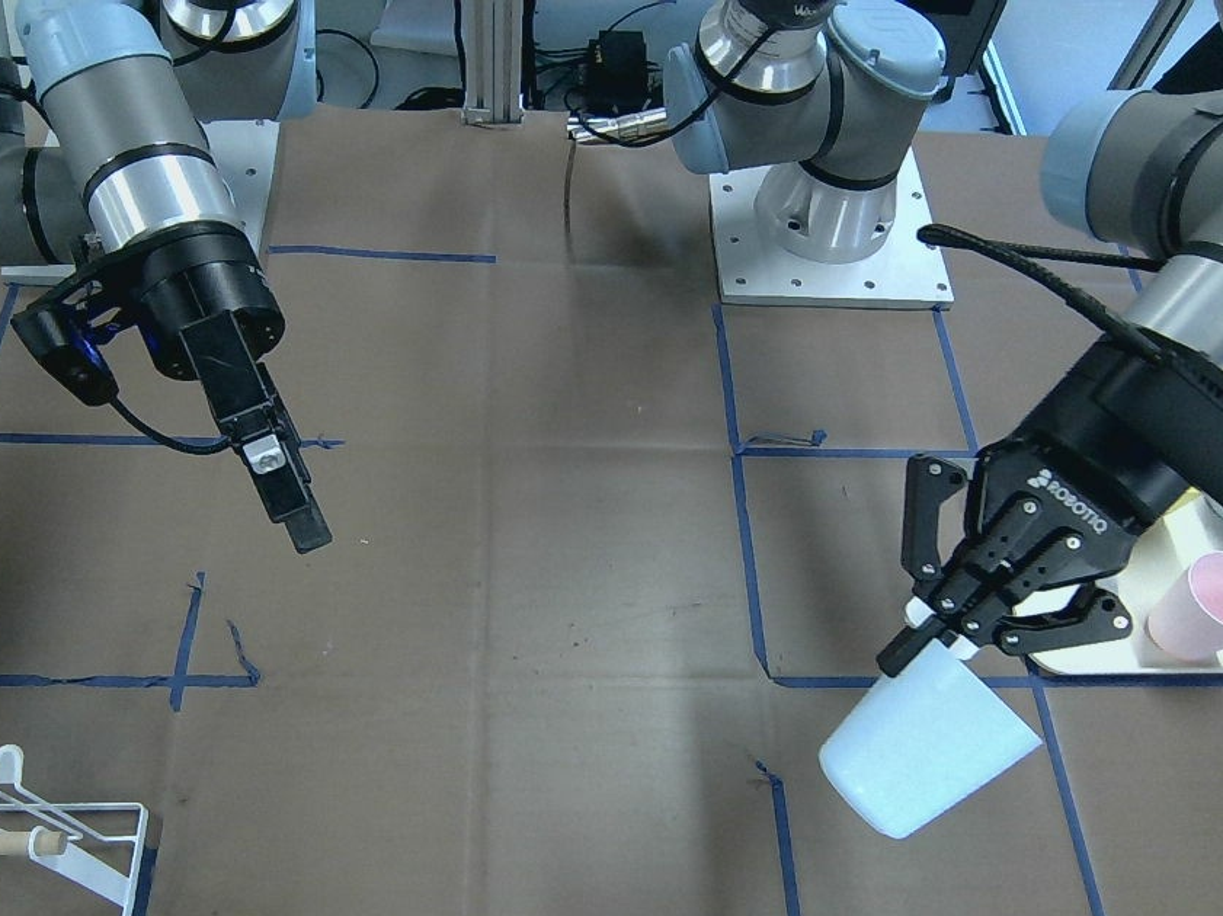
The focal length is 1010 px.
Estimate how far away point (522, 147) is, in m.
1.159
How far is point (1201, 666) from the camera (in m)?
0.878
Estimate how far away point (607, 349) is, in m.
1.035
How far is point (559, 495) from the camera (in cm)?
94.6
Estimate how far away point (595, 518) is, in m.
0.940
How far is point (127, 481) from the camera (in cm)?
93.6
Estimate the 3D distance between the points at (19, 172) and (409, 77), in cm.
181.0
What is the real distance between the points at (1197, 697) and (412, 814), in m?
0.676
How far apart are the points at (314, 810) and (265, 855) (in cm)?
4.8
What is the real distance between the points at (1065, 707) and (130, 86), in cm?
83.5
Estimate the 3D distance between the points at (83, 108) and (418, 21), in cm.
200.1
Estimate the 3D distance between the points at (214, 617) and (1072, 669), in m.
0.741
